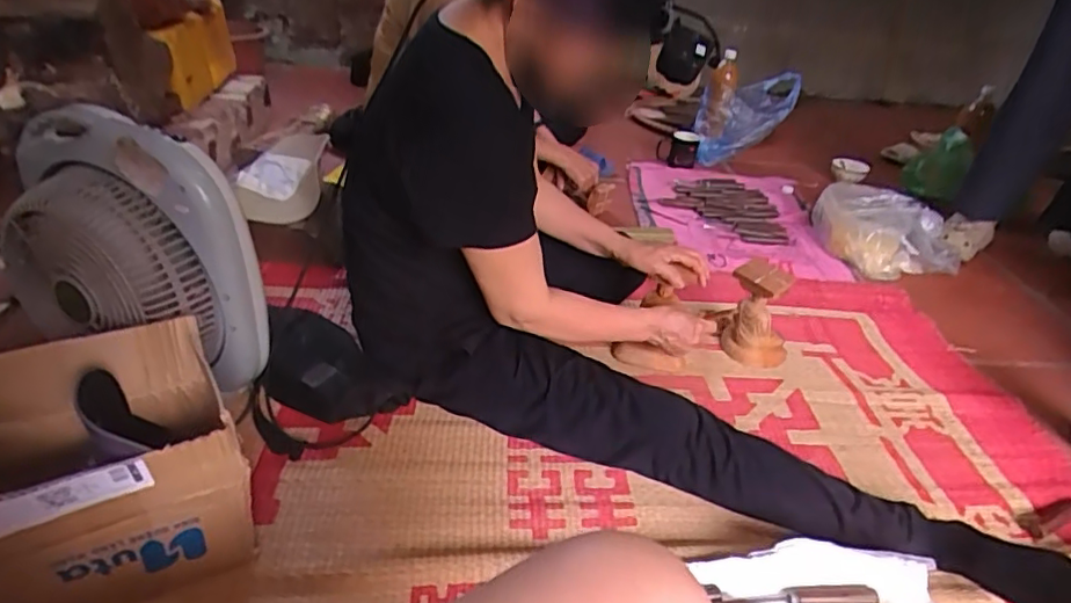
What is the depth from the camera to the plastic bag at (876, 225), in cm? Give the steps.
Opposite edges: (812, 226), (956, 253)
Actual size across the line of sight ≈ 35.4 cm
Size in pixels = √((956 - 812)² + (253 - 226)²) = 147 px
Focal length ≈ 640 px
Depth = focal length × actual size / size in pixels = 640 × 35.4 / 147 = 154.1 cm
